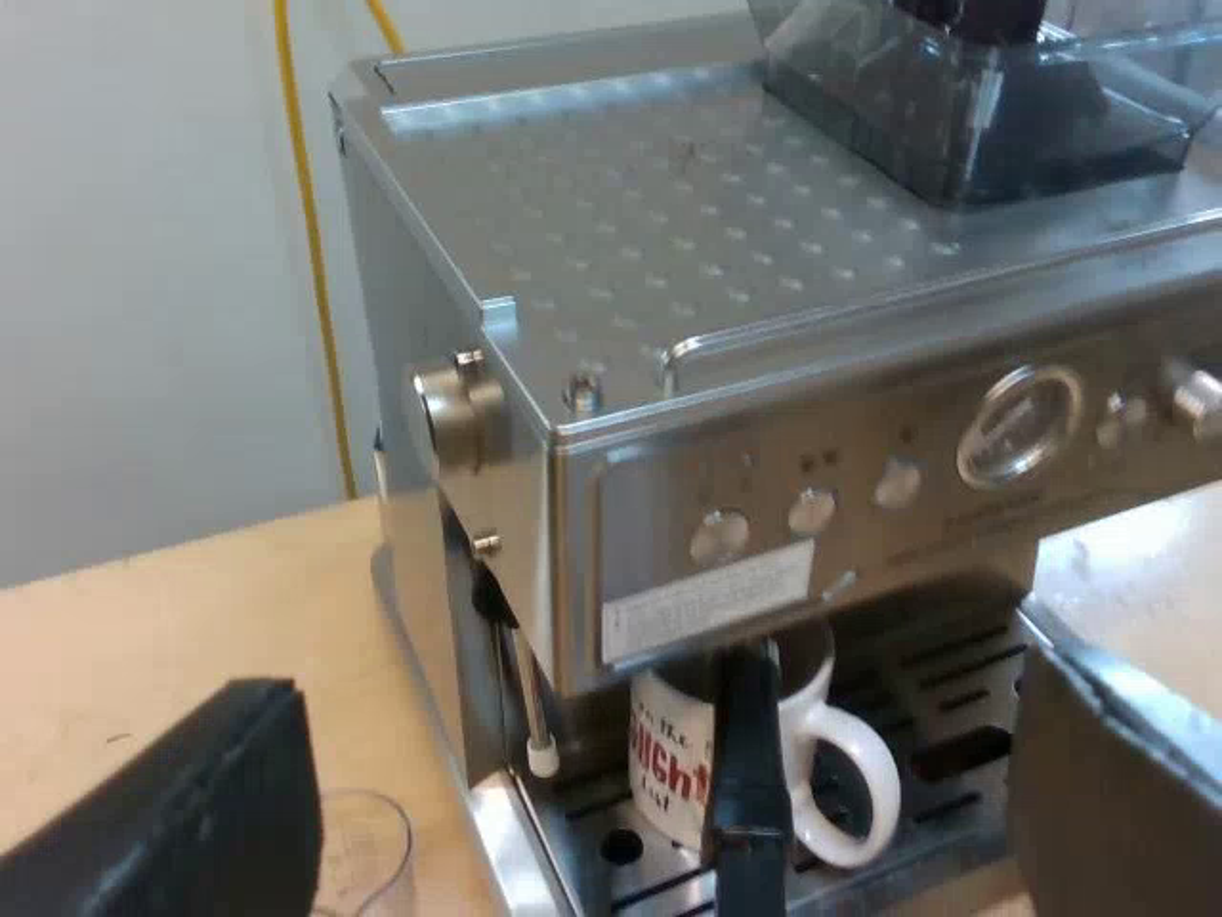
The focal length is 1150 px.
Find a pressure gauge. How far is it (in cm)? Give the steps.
Position in the image: (1028, 419)
Edge pixels: (965, 480), (1071, 373)
Size in the image = √((1071 - 965)² + (480 - 373)²) = 151 px
Actual size ≈ 4.4 cm
Distance from the camera = focal length × actual size / size in the image = 1150 × 4.4 / 151 = 33.5 cm
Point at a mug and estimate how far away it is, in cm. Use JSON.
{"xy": [673, 717], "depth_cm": 44.8}
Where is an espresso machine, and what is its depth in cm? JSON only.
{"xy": [745, 367], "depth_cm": 30.0}
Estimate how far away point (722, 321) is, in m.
0.32
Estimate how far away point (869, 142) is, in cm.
40.5
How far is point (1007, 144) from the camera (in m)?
0.38
